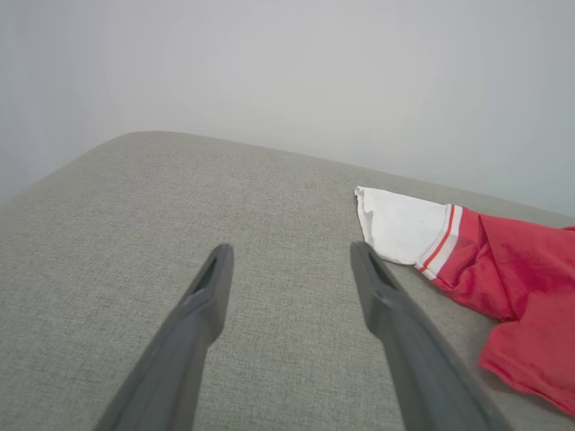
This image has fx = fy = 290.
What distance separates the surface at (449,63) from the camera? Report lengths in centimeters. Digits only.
52

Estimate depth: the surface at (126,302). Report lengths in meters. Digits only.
0.22

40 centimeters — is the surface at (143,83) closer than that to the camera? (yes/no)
no

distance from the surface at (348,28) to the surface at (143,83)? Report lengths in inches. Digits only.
16

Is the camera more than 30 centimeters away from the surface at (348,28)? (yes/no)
yes

